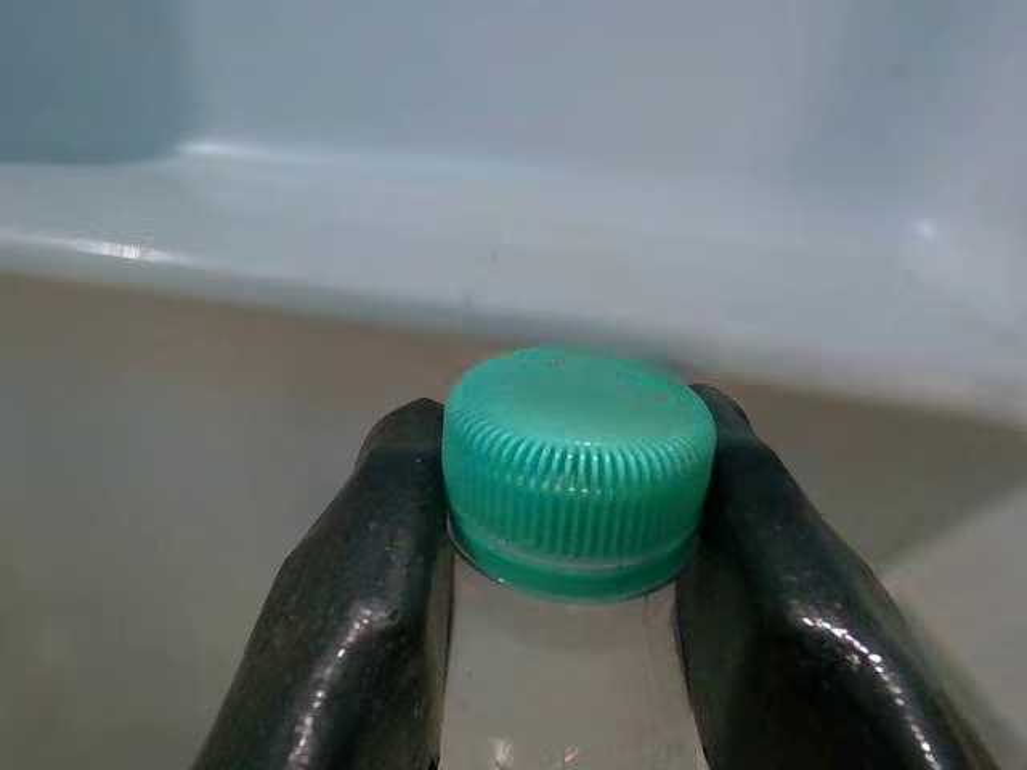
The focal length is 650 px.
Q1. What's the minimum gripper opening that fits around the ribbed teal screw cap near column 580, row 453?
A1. roughly 2.8 cm

